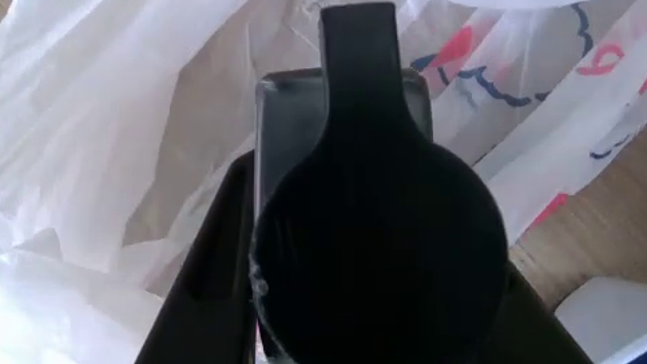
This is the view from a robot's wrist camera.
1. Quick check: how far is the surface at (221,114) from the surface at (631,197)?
about 0.200 metres
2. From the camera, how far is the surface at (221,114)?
about 0.218 metres
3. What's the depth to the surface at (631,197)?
about 0.215 metres
